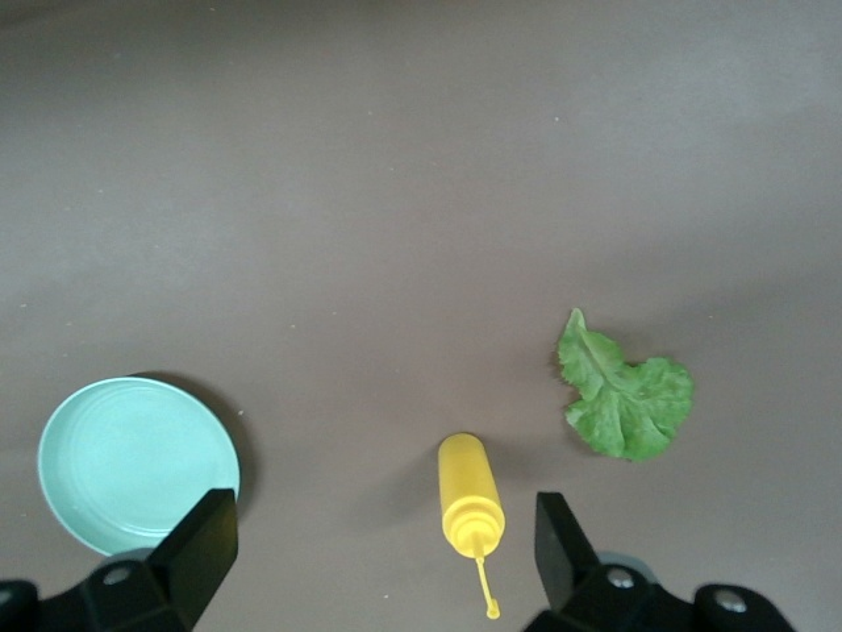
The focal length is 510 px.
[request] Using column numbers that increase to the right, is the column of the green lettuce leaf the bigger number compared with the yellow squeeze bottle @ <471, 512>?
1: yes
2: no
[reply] 1
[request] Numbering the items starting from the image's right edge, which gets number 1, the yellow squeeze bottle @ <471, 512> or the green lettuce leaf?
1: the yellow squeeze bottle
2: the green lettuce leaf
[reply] 2
